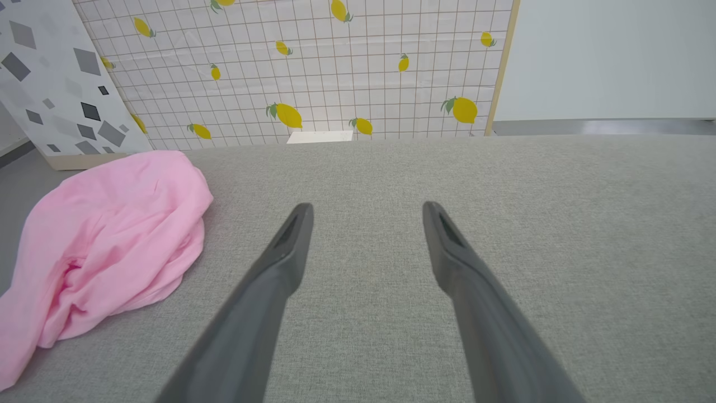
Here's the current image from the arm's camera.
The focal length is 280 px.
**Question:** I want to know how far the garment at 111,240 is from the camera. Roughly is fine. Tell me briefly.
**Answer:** Roughly 9 inches from the viewpoint.

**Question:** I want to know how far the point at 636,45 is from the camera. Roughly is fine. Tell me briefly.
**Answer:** Roughly 34 inches from the viewpoint.

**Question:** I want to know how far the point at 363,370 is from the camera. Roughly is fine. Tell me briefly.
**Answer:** Roughly 7 inches from the viewpoint.

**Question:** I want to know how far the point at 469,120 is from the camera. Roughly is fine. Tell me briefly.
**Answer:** Roughly 35 inches from the viewpoint.

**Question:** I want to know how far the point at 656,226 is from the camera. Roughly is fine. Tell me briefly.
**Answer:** Roughly 10 inches from the viewpoint.

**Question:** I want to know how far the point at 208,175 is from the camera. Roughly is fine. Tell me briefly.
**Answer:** Roughly 15 inches from the viewpoint.

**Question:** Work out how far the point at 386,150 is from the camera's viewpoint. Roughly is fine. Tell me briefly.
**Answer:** Its depth is about 16 inches.

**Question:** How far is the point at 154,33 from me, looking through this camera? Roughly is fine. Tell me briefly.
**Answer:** The point at 154,33 sits about 31 inches away.

